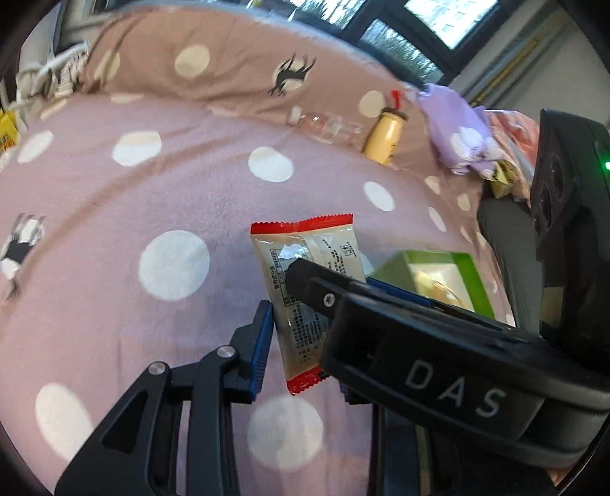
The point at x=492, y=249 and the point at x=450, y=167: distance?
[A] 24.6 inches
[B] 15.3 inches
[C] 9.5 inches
[B]
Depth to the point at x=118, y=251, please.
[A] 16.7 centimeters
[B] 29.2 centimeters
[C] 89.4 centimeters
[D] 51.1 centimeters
[A]
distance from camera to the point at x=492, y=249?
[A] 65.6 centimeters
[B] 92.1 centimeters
[A]
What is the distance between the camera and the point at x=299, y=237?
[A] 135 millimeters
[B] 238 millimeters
[A]
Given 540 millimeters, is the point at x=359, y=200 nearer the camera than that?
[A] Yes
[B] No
[A]
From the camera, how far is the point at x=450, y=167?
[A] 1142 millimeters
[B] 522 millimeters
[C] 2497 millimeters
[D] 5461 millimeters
[B]
